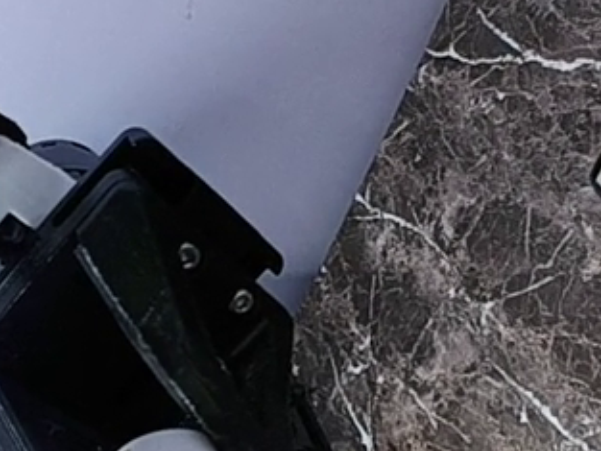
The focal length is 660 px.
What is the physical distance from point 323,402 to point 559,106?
0.350 m

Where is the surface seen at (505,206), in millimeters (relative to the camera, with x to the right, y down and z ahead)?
(155, -16, 481)

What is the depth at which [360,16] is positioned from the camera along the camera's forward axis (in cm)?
62.7

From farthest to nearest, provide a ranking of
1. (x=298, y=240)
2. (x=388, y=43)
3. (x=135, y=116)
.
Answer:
(x=298, y=240), (x=388, y=43), (x=135, y=116)

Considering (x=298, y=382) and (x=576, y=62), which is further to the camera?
(x=298, y=382)

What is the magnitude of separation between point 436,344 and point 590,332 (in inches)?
5.71

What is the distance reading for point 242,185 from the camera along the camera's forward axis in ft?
2.191

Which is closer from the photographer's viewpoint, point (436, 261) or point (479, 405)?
point (479, 405)

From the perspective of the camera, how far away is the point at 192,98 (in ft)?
2.008

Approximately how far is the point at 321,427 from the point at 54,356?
1.583ft

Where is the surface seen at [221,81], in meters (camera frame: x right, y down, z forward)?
(-0.072, -0.137, 0.613)

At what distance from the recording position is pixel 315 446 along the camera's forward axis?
609 mm

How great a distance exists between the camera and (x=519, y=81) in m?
0.497

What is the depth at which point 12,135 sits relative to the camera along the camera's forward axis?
0.167 metres

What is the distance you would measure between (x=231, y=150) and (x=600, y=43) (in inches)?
14.23

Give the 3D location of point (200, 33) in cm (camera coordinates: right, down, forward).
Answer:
(-8.8, -17.8, 58.8)

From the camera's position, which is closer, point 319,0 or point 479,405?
point 479,405

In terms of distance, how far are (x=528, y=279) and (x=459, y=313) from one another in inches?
2.78

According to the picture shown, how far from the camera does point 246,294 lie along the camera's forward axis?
0.174 meters

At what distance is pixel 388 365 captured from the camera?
1.810 feet

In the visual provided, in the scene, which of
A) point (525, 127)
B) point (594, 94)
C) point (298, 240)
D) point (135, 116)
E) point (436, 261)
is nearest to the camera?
point (594, 94)

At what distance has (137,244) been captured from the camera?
0.469 ft

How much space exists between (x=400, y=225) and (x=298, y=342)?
0.183 metres
